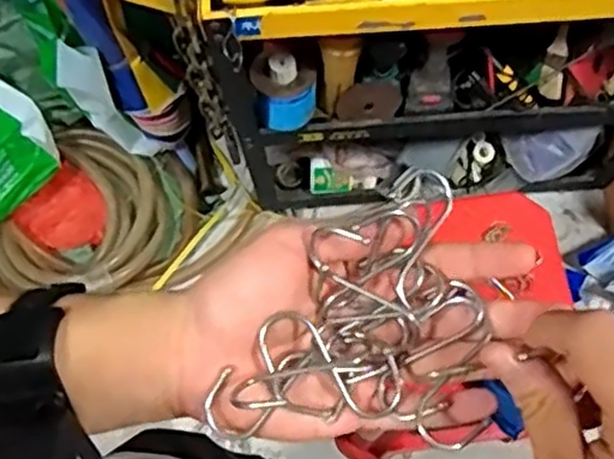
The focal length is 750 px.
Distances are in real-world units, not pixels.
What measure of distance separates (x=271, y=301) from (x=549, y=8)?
696mm

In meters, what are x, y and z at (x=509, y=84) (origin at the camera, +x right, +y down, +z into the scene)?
(0.319, -0.229, 1.169)

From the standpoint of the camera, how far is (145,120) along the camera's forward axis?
1460 millimetres

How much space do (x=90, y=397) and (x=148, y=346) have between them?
3.6 centimetres

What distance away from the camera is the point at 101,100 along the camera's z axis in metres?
1.46

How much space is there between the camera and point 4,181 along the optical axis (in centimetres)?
148.5

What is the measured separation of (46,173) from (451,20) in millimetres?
932

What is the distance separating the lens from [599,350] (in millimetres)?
255

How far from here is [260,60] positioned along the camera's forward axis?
110.6 cm

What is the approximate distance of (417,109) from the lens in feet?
3.83

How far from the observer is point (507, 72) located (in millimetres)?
1168

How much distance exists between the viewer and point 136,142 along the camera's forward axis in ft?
5.11

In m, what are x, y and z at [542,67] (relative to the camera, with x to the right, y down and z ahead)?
(0.364, -0.250, 1.142)

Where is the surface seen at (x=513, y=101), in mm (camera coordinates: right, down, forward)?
(329, -204, 1177)

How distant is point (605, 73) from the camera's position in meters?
1.19
